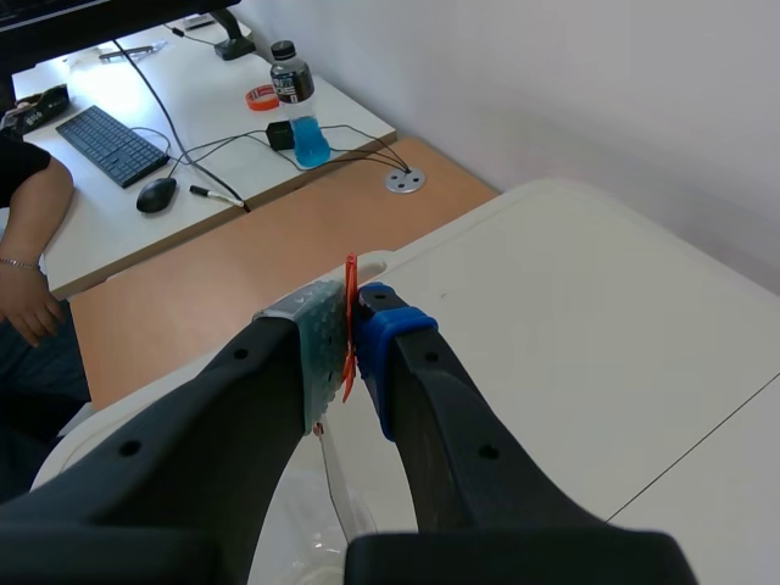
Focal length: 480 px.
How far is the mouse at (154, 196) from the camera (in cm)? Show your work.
Actual span ~ 8.0 cm
Edge pixels: (136, 206), (175, 186)
Span in the image = sqrt((175 - 136)**2 + (206 - 186)**2) = 44 px
Distance = focal length * actual span / span in the image = 480 * 8.0 / 44 = 87.3 cm
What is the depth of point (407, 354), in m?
0.093
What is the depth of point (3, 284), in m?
0.822
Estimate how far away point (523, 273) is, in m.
0.424
